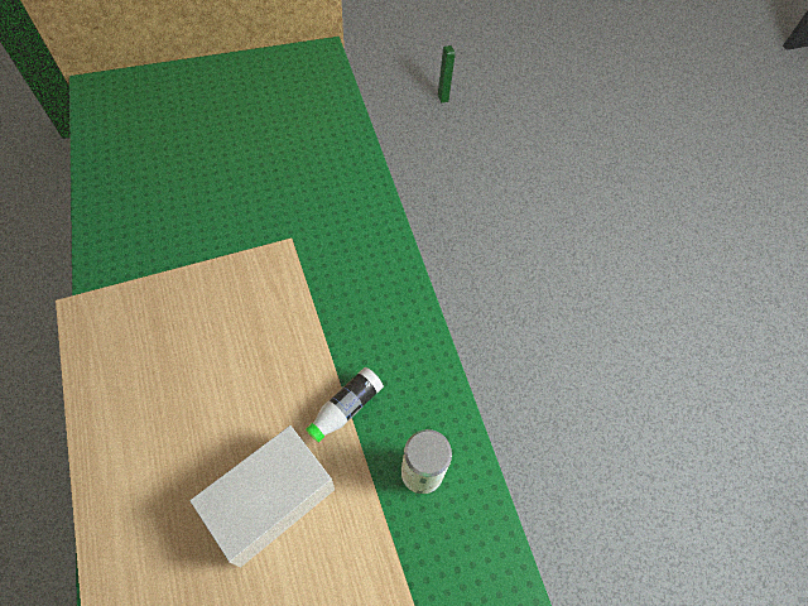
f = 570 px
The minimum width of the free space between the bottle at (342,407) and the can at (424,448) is 10 cm.
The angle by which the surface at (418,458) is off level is 1 degree.
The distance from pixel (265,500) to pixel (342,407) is 18 cm.
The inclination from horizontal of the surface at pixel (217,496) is 0 degrees.
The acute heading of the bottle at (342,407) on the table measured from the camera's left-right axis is 47 degrees.
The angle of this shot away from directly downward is 30 degrees.
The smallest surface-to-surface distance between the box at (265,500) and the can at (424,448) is 10 cm.
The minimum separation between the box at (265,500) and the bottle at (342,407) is 2 cm.
